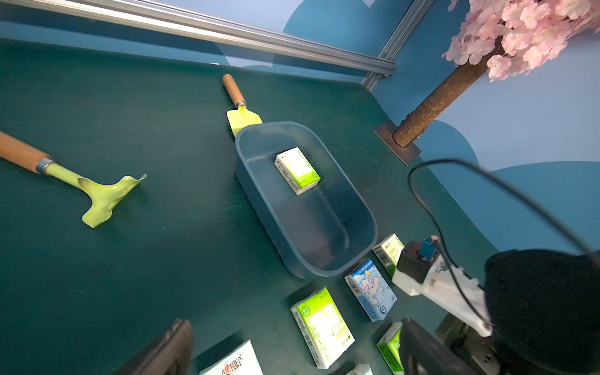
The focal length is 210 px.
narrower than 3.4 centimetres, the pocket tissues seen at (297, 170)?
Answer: No
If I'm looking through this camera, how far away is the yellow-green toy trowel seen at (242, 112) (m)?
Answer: 0.392 metres
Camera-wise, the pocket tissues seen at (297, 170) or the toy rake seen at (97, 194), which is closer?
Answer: The toy rake
